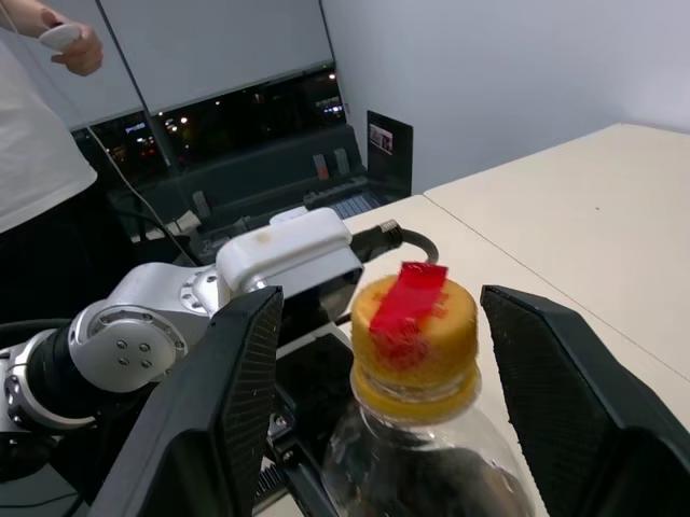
Is point (687, 303) farther from the camera than the yellow cap located at (415, 330), or is it the other way around? Answer: point (687, 303)
Give me the depth of point (69, 323). Measure in m. Answer: 0.249
How much distance separates the camera from point (337, 305), in m? Answer: 0.156
From where this photo was taken, how far away is point (463, 353), in m? Answer: 0.084
